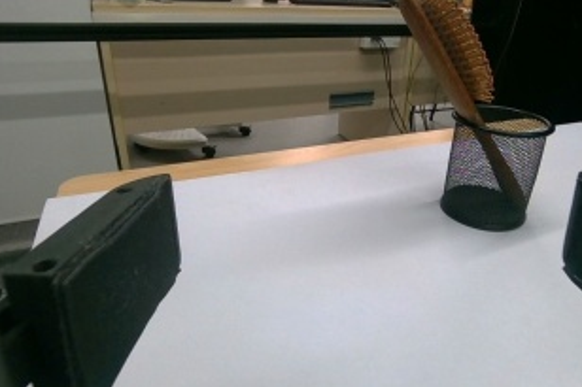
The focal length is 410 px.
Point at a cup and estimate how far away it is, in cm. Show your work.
Position in the image: (499, 148)
Opposite edges: (449, 152), (535, 181)
Span in the image = √((535 - 449)² + (181 - 152)²) = 91 px
Actual span ≈ 8.0 cm
Depth = focal length · actual span / span in the image = 410 · 8.0 / 91 = 36.0 cm
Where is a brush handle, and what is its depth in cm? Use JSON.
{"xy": [426, 36], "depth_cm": 32.9}
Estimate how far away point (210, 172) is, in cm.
52.8
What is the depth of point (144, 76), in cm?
135.2
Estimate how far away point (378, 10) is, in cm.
165.9
